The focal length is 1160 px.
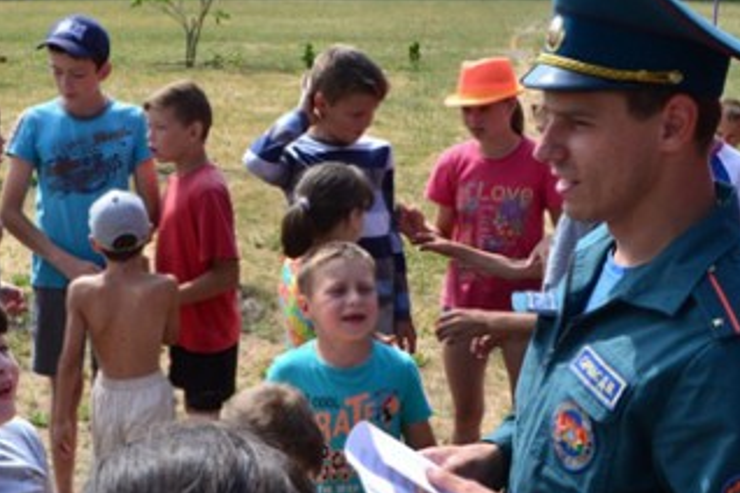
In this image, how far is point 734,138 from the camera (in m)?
6.26

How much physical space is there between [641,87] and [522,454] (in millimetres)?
684

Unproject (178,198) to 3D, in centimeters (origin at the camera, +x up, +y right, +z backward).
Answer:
(19, -77, -459)

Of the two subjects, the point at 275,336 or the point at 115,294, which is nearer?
the point at 115,294

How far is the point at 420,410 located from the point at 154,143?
181 centimetres

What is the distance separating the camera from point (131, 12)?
44.0 meters

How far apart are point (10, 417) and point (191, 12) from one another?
41.8 metres

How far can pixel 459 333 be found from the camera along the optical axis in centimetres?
336

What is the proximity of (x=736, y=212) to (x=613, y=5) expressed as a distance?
1.36ft

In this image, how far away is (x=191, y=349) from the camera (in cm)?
475

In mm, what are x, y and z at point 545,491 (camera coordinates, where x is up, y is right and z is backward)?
(-433, 306, -2080)

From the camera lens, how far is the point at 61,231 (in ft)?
16.2

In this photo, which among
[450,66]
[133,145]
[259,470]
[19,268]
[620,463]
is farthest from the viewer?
[450,66]

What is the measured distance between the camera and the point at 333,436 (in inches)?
136

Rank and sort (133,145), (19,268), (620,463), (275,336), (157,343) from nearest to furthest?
(620,463) → (157,343) → (133,145) → (275,336) → (19,268)

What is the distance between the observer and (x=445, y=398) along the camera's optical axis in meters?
6.89

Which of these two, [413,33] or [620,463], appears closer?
[620,463]

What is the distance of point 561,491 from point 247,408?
99 cm

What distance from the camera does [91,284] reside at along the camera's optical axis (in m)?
4.11

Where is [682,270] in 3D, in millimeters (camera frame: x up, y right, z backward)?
(-42, 503, -1966)

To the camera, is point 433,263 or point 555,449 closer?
point 555,449

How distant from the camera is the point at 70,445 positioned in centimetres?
440

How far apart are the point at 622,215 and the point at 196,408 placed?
3109 millimetres
